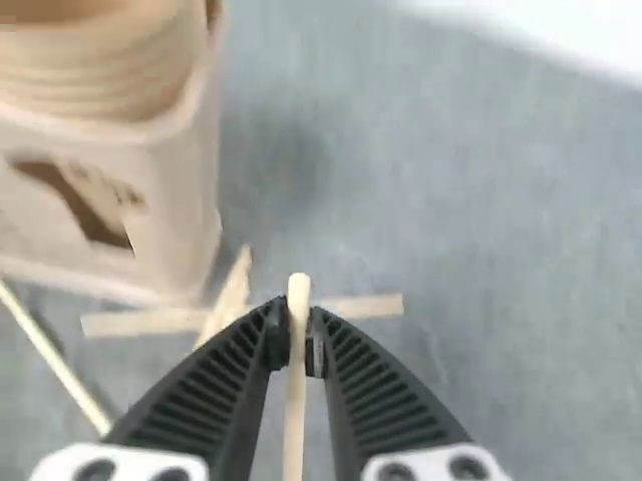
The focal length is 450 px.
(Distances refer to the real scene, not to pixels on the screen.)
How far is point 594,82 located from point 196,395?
466 mm

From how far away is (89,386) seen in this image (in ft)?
0.81

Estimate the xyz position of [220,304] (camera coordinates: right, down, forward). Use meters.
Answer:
(-0.066, 0.038, 0.269)

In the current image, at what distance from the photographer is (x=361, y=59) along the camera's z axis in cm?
37.1

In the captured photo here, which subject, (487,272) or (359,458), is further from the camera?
(487,272)

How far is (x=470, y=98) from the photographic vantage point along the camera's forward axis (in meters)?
0.38

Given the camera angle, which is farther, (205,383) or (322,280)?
(322,280)

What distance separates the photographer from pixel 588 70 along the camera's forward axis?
42.8cm

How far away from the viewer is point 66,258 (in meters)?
0.24

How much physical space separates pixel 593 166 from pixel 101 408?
0.40 m

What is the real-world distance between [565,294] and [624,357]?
5.7cm

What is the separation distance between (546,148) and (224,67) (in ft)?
0.88

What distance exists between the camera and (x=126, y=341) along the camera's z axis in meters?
0.26

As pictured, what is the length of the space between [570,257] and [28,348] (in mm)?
359

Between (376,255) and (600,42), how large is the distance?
317 mm

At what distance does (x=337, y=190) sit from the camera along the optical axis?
0.32 m

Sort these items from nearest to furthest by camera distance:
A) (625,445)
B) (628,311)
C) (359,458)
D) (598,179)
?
(359,458), (625,445), (628,311), (598,179)

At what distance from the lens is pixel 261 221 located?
0.30m

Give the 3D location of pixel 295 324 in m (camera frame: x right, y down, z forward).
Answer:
(-0.010, 0.023, 0.127)

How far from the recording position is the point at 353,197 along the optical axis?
322 millimetres

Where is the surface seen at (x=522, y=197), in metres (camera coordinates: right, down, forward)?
(0.149, -0.034, 0.353)

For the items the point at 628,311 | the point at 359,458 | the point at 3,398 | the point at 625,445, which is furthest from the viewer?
the point at 628,311

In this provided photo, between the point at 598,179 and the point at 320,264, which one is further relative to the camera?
the point at 598,179
